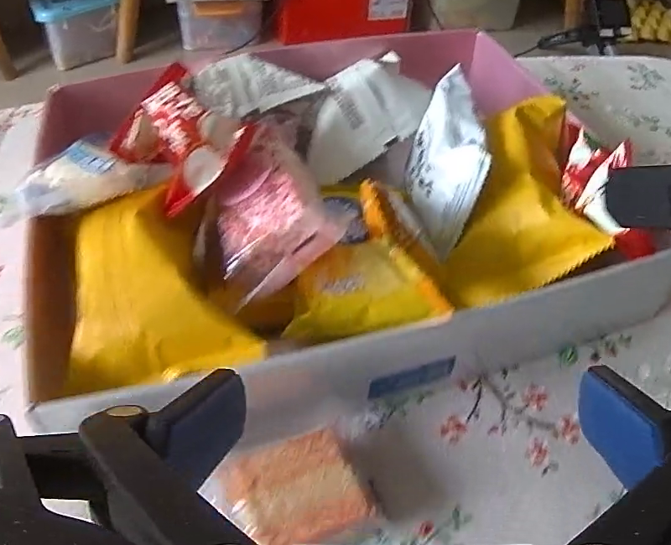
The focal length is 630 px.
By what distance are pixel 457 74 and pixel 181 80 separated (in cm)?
12.5

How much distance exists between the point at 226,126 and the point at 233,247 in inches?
1.97

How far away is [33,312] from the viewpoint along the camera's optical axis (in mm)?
199

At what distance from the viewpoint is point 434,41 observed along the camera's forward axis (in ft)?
1.128

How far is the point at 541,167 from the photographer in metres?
0.252

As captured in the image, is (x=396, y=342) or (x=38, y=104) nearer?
(x=396, y=342)

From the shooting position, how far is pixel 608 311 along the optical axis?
235mm

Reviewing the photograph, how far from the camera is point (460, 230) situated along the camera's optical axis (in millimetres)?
247

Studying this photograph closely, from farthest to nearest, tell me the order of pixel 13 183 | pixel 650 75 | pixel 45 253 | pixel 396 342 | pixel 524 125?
pixel 650 75, pixel 13 183, pixel 524 125, pixel 45 253, pixel 396 342

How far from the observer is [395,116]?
0.939ft

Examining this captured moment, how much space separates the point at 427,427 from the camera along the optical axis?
0.221 meters

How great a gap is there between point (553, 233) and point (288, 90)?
138 mm

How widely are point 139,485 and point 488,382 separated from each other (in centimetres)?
17.8

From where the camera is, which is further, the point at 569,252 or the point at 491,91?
the point at 491,91

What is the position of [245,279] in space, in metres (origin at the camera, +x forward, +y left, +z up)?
(0.219, 0.032, -0.003)

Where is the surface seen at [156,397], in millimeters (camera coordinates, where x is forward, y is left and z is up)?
(180, 54, -37)

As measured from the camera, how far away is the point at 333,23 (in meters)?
1.026

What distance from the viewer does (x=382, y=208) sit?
201 mm

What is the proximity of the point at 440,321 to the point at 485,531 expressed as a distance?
2.88 inches

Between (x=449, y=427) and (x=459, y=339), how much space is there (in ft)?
0.120

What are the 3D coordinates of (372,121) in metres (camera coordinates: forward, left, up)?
(0.284, -0.017, 0.069)

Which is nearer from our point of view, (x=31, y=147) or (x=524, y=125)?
(x=524, y=125)

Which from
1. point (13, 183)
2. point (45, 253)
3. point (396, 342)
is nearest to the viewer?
point (396, 342)
